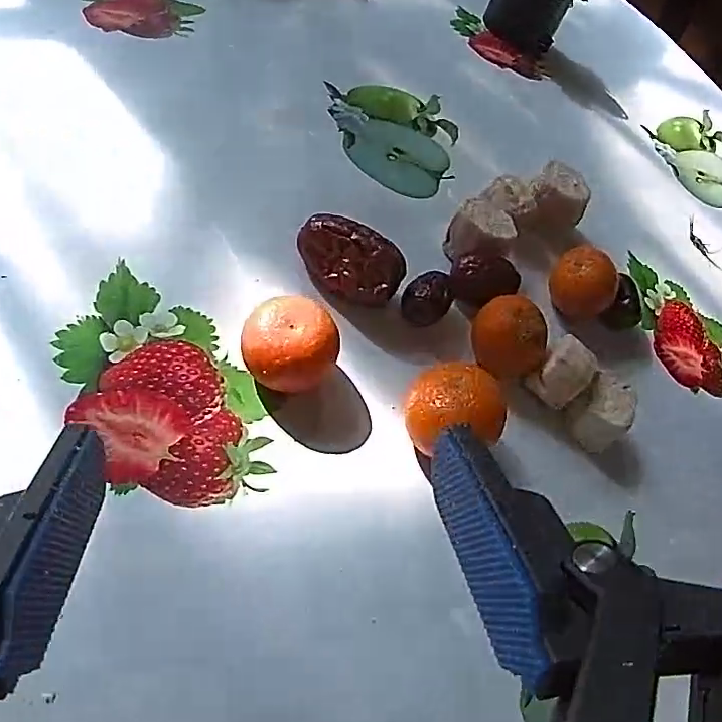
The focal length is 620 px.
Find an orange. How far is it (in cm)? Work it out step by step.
Location: (292, 336)
Edge pixels: (241, 343), (339, 343)
Span in pixels = 339 - 241 = 98 px
True span ≈ 3.2 cm
Distance = focal length · true span / span in pixels = 620 · 3.2 / 98 = 20.2 cm
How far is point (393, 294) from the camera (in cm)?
25.0
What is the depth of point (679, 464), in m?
0.22
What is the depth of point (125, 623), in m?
0.15
